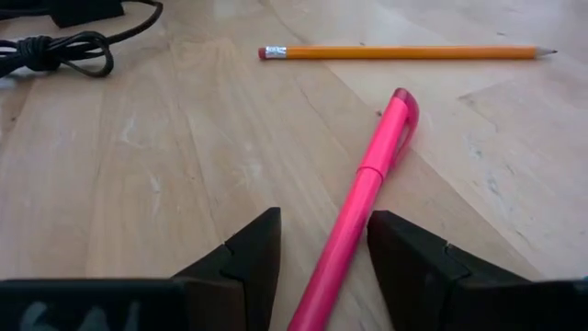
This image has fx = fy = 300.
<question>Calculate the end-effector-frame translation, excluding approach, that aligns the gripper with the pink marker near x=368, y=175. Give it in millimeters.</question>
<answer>17 mm to the right / 14 mm up.</answer>
